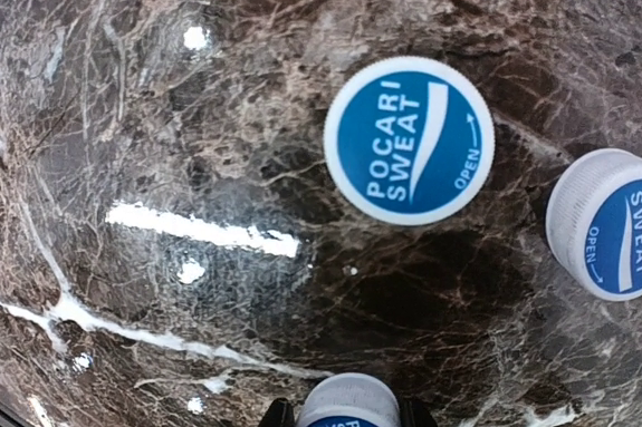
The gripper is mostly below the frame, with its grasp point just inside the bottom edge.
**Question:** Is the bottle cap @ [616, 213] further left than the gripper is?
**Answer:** no

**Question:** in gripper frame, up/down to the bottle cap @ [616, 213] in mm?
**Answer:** Should be 62 mm up.

